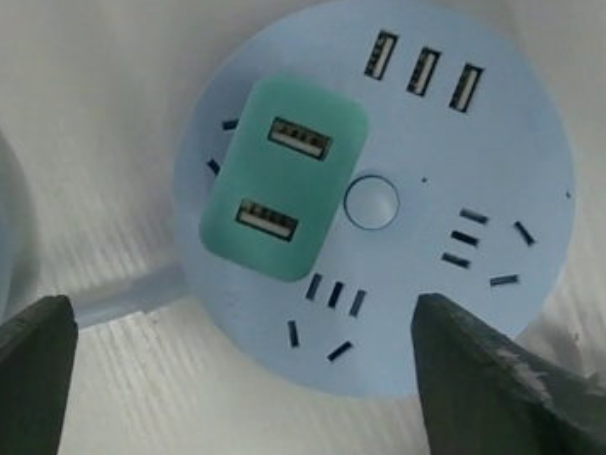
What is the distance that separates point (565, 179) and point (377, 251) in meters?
0.053

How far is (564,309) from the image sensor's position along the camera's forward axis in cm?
23.2

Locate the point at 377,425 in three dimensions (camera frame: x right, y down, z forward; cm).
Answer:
(2.3, 6.2, 23.4)

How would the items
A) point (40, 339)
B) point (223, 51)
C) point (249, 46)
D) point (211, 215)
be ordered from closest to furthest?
point (40, 339) → point (211, 215) → point (249, 46) → point (223, 51)

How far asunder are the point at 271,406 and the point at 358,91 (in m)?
0.103

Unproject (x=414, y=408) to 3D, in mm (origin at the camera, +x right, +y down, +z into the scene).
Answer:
(34, 57, 234)

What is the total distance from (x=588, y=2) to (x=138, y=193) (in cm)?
14.5

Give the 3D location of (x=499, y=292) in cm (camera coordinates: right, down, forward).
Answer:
(5.2, 1.7, 20.1)

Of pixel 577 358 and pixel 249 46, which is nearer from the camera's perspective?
pixel 249 46

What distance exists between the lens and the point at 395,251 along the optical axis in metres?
0.199

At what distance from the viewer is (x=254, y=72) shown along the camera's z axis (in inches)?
7.55

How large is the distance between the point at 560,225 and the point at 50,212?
14.8 centimetres

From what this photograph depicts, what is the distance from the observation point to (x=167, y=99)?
0.220 metres

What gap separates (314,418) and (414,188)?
0.274 feet

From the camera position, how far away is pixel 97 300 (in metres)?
0.227

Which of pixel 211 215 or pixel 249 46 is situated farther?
pixel 249 46

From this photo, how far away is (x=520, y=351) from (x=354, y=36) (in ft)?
0.348

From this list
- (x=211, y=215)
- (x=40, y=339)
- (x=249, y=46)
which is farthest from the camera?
(x=249, y=46)

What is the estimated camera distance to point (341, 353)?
202 mm

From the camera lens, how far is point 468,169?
197 mm

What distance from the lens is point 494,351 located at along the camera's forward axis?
0.112 m

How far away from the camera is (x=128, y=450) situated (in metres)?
0.233

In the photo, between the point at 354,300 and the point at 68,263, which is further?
the point at 68,263
